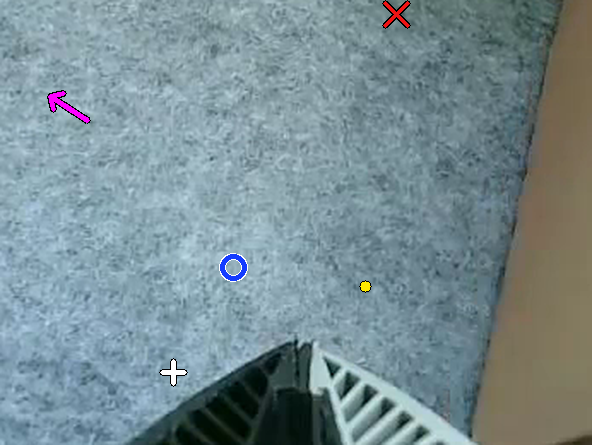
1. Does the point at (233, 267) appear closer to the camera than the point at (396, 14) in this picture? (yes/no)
Yes
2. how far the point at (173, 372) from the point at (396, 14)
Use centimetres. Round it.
11 cm
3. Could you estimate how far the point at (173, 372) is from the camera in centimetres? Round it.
16 cm
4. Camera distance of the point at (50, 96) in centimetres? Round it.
18 cm
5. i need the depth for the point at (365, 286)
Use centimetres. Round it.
17 cm
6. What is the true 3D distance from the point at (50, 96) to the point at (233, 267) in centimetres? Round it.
6 cm
